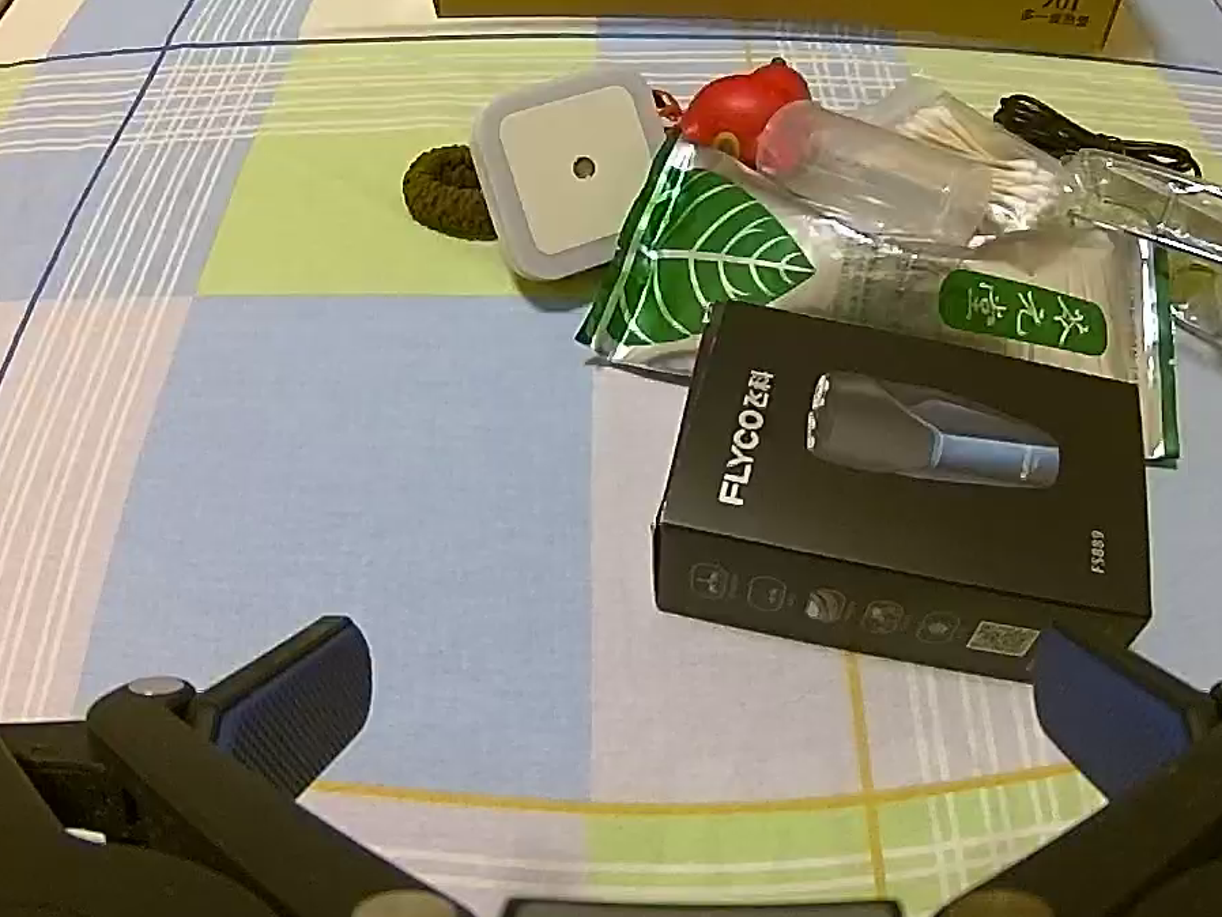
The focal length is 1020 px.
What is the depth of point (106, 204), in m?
0.37
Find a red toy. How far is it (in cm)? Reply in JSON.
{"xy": [754, 112], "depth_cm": 35.9}
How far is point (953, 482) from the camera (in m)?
0.25
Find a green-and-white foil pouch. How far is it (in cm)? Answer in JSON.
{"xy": [734, 268], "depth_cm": 31.3}
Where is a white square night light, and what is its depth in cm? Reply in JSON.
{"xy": [564, 173], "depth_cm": 33.0}
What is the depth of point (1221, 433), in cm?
32.8
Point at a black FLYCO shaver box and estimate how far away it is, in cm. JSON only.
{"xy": [904, 499], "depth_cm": 25.0}
